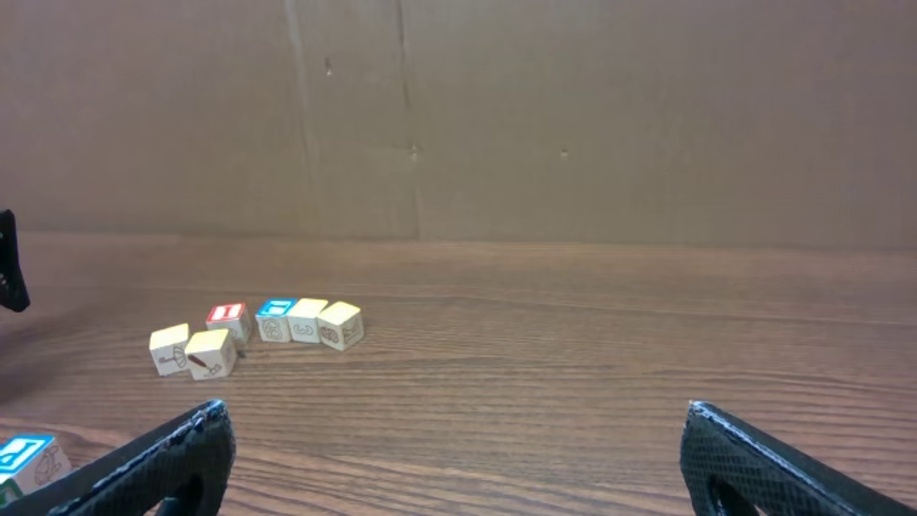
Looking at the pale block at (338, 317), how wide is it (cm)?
Measured across, the pale block at (338, 317) comes to 3.7 cm.
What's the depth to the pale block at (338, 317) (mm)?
Looking through the camera, the pale block at (338, 317) is about 426 mm away.
